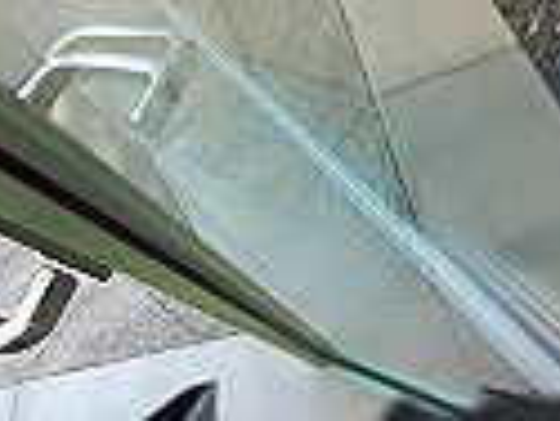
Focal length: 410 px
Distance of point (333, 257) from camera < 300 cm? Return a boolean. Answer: true
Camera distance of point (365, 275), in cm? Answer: 122.3 cm.
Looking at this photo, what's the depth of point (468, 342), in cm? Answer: 106.9 cm or so.
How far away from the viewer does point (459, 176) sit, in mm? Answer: About 1242 mm.
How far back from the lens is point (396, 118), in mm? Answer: 1375 mm.
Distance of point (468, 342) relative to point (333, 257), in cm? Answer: I get 43.6 cm.
